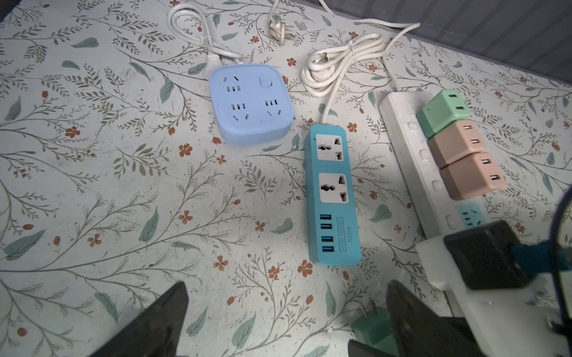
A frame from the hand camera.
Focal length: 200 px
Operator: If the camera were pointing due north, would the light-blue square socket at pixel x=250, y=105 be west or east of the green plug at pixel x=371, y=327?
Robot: west
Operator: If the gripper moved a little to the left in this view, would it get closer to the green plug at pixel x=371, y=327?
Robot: no
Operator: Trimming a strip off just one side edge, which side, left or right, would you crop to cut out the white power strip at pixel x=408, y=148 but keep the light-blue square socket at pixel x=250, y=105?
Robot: right
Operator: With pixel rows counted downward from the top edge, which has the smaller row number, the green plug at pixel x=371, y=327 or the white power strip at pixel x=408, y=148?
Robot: the white power strip
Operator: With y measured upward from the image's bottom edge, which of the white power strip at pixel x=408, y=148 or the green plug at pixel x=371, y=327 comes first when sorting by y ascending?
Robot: the green plug
